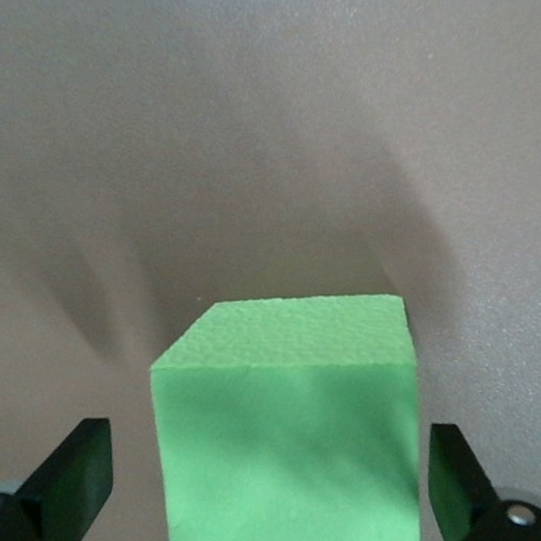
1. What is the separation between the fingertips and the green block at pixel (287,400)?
54 millimeters
